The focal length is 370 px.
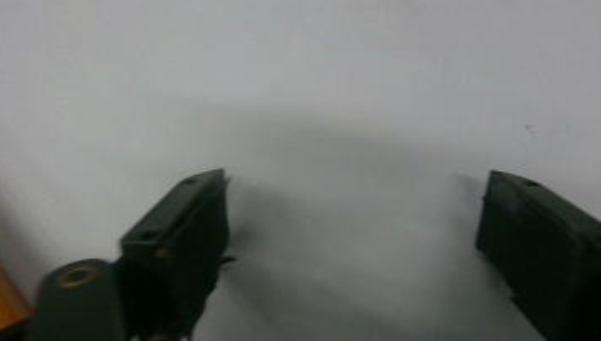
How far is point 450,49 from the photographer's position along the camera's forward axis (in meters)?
0.139

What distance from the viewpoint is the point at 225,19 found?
15.3cm

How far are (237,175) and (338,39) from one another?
2.72 inches

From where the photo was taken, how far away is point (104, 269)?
63 millimetres

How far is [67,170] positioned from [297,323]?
0.295 feet

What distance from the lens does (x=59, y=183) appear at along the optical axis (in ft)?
0.398

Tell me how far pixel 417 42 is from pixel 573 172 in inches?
2.83

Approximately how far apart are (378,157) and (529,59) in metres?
0.074

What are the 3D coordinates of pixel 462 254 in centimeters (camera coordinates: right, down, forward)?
(4.7, 2.4, 10.3)

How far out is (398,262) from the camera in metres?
0.103

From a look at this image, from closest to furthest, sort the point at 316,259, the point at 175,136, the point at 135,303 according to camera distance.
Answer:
the point at 135,303, the point at 316,259, the point at 175,136

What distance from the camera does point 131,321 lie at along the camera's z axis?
0.066 metres

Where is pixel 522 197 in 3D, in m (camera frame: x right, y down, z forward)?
(0.049, 0.006, 0.077)

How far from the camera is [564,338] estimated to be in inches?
2.54

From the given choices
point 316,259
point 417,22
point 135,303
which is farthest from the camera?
point 417,22

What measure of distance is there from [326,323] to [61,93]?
0.411 ft

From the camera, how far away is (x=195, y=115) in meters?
0.131

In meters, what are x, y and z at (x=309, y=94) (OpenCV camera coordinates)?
(0.004, -0.027, 0.132)

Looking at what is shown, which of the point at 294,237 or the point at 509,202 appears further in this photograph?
the point at 294,237

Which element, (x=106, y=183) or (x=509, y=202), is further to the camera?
(x=106, y=183)

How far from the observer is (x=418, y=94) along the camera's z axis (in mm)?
130
